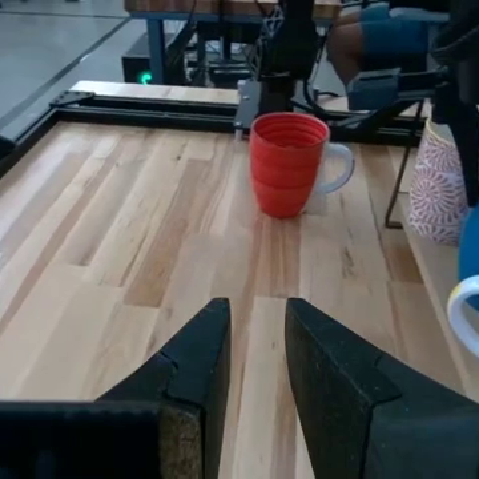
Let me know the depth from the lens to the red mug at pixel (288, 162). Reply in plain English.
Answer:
Roughly 45.9 cm from the viewpoint.
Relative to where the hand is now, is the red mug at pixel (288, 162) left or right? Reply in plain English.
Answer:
Confirmed: right.
